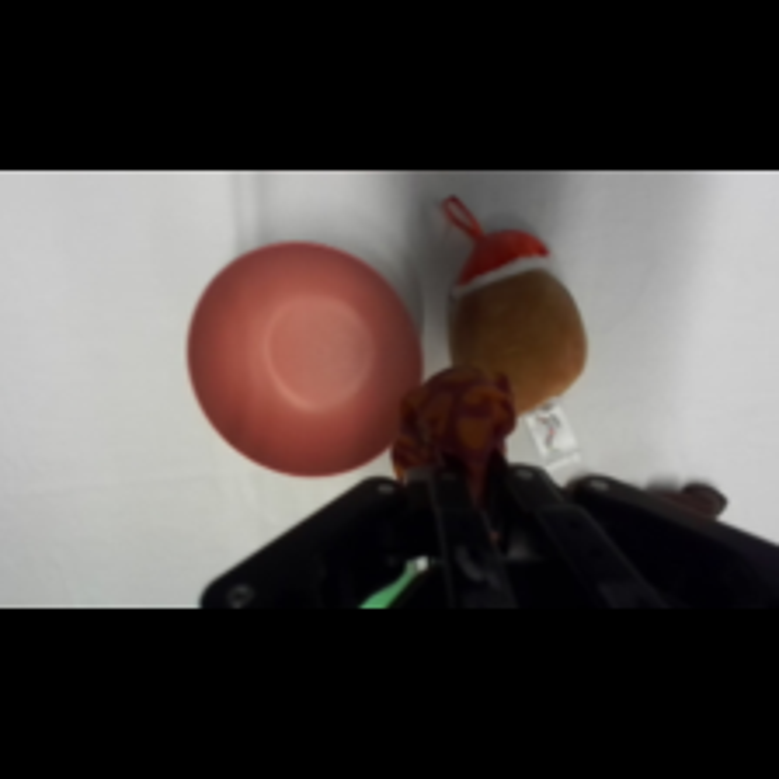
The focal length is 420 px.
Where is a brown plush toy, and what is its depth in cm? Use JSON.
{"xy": [512, 318], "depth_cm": 27.5}
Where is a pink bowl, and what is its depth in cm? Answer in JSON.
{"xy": [304, 359], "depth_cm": 36.6}
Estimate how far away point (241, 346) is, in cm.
35.0
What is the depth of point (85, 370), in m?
0.387
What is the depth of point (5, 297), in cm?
37.4
